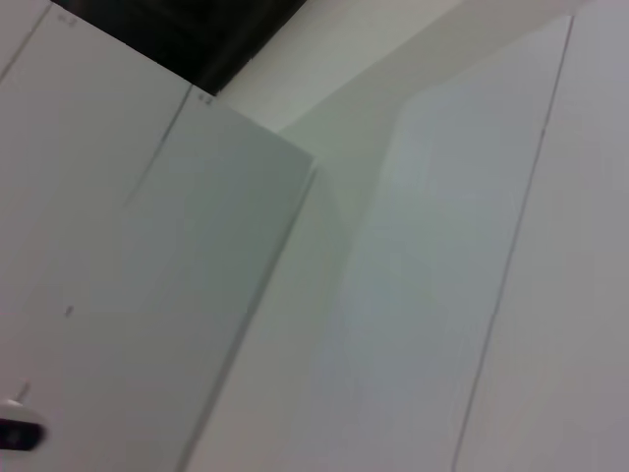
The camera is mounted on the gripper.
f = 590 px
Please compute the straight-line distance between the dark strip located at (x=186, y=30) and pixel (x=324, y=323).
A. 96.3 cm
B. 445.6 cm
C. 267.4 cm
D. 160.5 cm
C
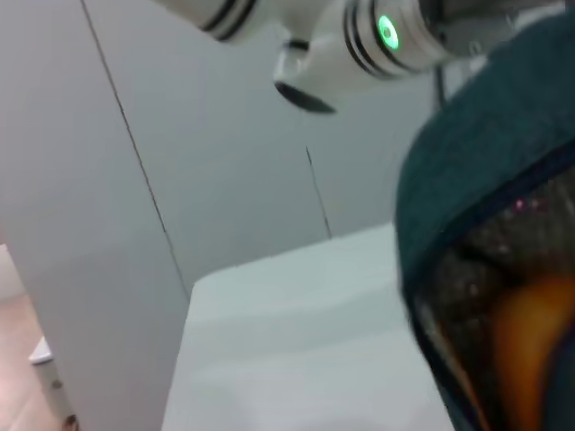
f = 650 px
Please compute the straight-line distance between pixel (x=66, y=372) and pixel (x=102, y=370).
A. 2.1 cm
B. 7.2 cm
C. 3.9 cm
B
